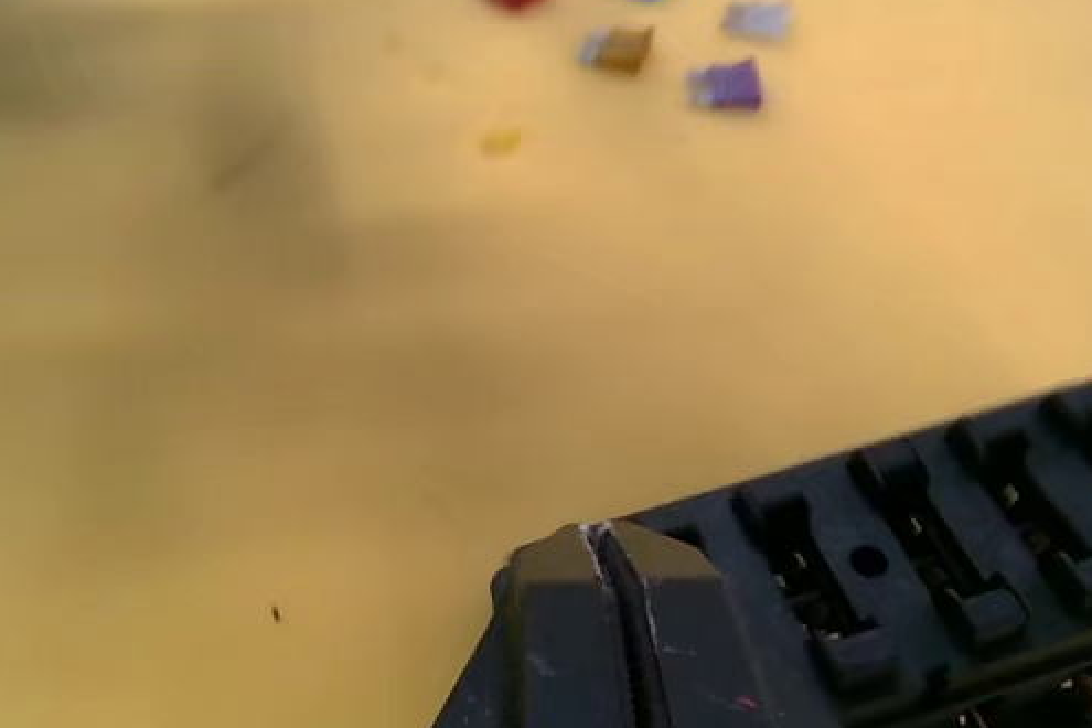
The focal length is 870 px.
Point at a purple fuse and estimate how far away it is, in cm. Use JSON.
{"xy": [724, 84], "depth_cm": 21.7}
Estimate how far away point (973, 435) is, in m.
0.122
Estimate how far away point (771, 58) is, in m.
0.224
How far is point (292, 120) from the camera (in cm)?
20.8
